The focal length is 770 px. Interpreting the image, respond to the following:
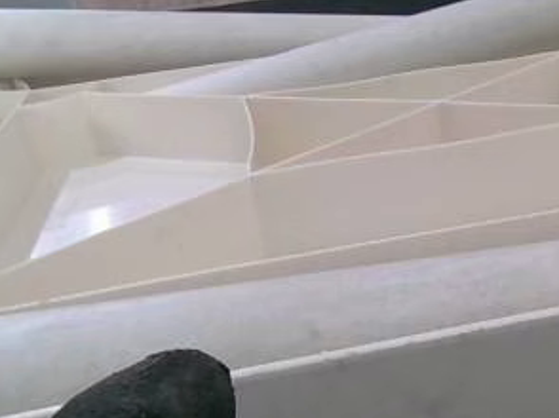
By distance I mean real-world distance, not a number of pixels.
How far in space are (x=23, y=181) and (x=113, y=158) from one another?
4.7 centimetres

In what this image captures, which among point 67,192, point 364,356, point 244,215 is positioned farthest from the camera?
point 67,192

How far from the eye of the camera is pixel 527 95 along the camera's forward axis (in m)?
0.373

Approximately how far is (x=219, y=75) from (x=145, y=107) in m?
0.041

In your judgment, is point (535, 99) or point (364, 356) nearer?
point (364, 356)

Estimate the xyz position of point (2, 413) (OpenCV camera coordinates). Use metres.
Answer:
(-0.053, 0.040, 0.159)

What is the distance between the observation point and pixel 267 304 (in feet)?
0.577

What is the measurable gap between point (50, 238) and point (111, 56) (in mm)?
143

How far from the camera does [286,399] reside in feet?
0.519

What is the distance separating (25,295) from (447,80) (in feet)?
0.783

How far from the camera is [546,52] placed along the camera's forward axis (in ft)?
1.331

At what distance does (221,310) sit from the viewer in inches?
6.90

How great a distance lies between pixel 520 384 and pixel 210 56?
307mm

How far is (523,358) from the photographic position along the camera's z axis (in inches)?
6.33

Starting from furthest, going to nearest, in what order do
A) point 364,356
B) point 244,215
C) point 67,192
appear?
point 67,192
point 244,215
point 364,356

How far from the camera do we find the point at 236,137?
366mm

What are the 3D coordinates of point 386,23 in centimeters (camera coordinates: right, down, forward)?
(5.6, -9.5, 40.8)

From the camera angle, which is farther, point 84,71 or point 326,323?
point 84,71

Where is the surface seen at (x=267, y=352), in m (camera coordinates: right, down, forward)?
(-0.003, 0.031, 0.167)

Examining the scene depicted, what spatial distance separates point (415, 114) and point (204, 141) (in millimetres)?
107

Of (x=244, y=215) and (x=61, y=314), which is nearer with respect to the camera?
(x=61, y=314)

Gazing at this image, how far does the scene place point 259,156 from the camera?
0.356 m

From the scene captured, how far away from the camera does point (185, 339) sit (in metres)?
0.170
